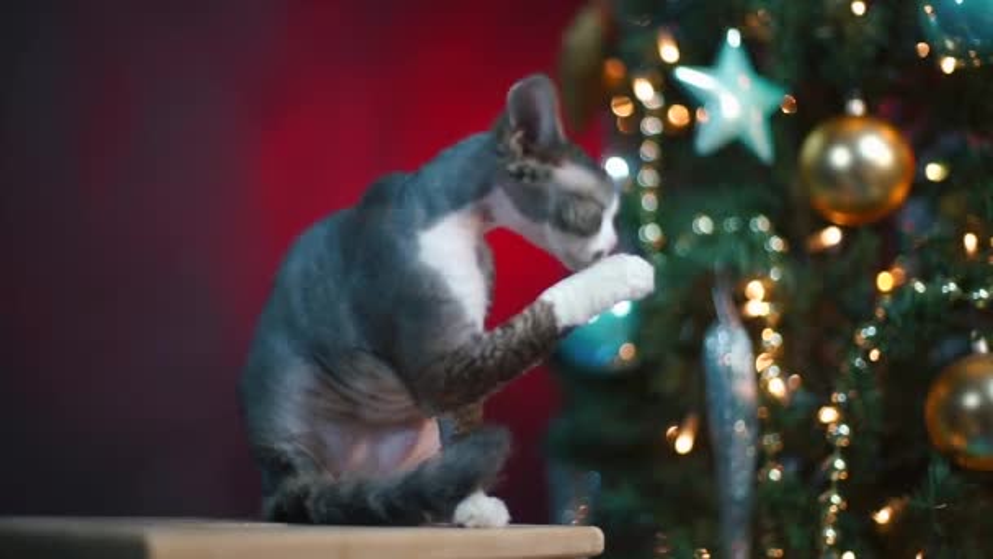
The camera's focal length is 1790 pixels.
Give me the width of the cat at (418, 326), please.
[A] 14 centimetres
[B] 5 centimetres
[C] 9 centimetres
[D] 3 centimetres
=> [A]
Give me the width of the gold ornament ball at (856, 169), please.
[A] 12 centimetres
[B] 7 centimetres
=> [B]
Which sits in front relative to the camera, the gold ornament ball at (856, 169) or the cat at (418, 326)?
[A] the gold ornament ball
[B] the cat
=> [B]
Please determine how far apart the gold ornament ball at (856, 169) and the cat at (418, 326) are.
[A] 41 centimetres
[B] 25 centimetres
=> [A]
